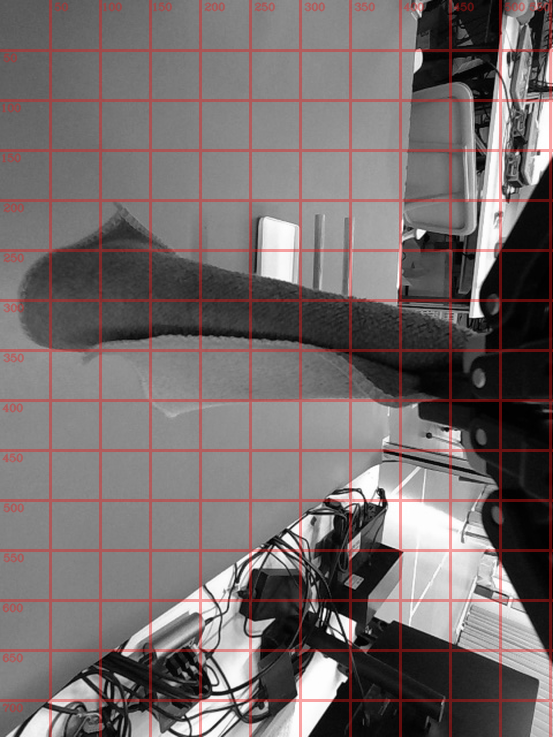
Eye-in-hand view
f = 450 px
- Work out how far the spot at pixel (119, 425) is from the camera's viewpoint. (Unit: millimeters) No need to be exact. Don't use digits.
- Five hundred eighteen millimetres
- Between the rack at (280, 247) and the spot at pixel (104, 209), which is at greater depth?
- The rack at (280, 247)
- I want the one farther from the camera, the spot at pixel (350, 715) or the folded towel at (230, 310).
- The spot at pixel (350, 715)
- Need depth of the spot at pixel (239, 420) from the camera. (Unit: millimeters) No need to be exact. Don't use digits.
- Six hundred ninety-one millimetres
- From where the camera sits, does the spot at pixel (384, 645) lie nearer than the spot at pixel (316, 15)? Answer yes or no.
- No
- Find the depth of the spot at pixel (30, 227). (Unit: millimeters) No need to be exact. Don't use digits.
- Four hundred ten millimetres
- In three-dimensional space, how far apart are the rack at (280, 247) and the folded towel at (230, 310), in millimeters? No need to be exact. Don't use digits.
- Five hundred forty-nine millimetres
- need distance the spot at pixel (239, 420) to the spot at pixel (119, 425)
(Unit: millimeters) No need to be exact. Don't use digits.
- Two hundred fourteen millimetres
